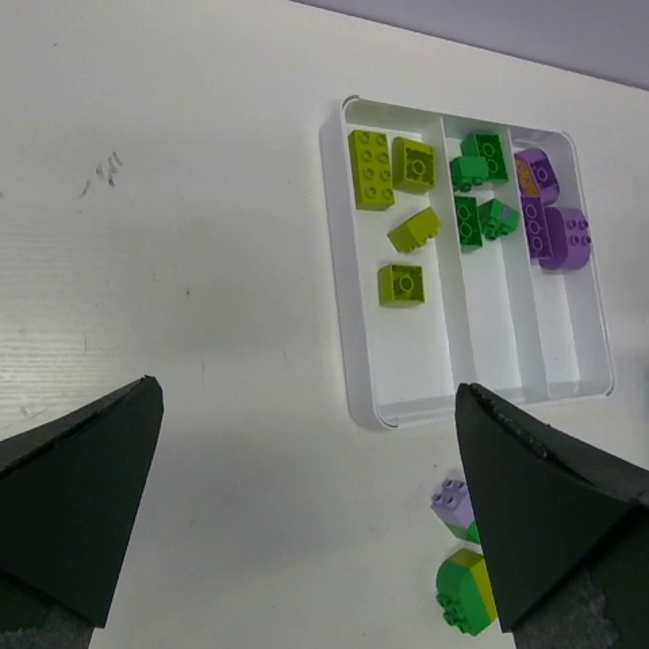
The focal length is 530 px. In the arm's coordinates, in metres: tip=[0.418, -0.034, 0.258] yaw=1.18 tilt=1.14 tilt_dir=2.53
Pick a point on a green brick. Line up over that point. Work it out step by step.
Green brick: pixel (371, 152)
Where the gripper would land: (171, 419)
Error right in the picture ≈ 0.142 m
Error up in the picture ≈ 0.225 m
Picture right, in the arm's axes = (cos(yaw), sin(yaw)) = (cos(1.18), sin(1.18)) = (0.381, 0.925)
Picture up, in the arm's axes = (-sin(yaw), cos(yaw)) = (-0.925, 0.381)
Move = error right * picture right + error up * picture up = 0.142 * (0.381, 0.925) + 0.225 * (-0.925, 0.381) = (-0.154, 0.217) m
Goal = tip + move = (0.418, -0.034) + (-0.154, 0.217) = (0.264, 0.183) m
Length of the move = sqrt((-0.154)^2 + 0.217^2) = 0.266 m
Already lined up (within 0.02 m)? 0.266 >= 0.02, so no
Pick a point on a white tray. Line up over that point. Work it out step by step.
White tray: pixel (509, 325)
Where the gripper would land: (171, 419)
Error right in the picture ≈ 0.307 m
Error up in the picture ≈ 0.098 m
Picture right, in the arm's axes = (cos(yaw), sin(yaw)) = (cos(1.18), sin(1.18)) = (0.381, 0.925)
Picture up, in the arm's axes = (-sin(yaw), cos(yaw)) = (-0.925, 0.381)
Move = error right * picture right + error up * picture up = 0.307 * (0.381, 0.925) + 0.098 * (-0.925, 0.381) = (0.026, 0.321) m
Goal = tip + move = (0.418, -0.034) + (0.026, 0.321) = (0.444, 0.287) m
Length of the move = sqrt(0.026^2 + 0.321^2) = 0.322 m
Already lined up (within 0.02 m)? 0.322 >= 0.02, so no
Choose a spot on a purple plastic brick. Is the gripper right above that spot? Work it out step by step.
Purple plastic brick: pixel (565, 222)
Where the gripper would land: (171, 419)
Error right in the picture ≈ 0.348 m
Error up in the picture ≈ 0.195 m
Picture right, in the arm's axes = (cos(yaw), sin(yaw)) = (cos(1.18), sin(1.18)) = (0.381, 0.925)
Picture up, in the arm's axes = (-sin(yaw), cos(yaw)) = (-0.925, 0.381)
Move = error right * picture right + error up * picture up = 0.348 * (0.381, 0.925) + 0.195 * (-0.925, 0.381) = (-0.048, 0.396) m
Goal = tip + move = (0.418, -0.034) + (-0.048, 0.396) = (0.370, 0.362) m
Length of the move = sqrt((-0.048)^2 + 0.396^2) = 0.399 m
Lined up (within 0.02 m)? 0.399 >= 0.02, so no
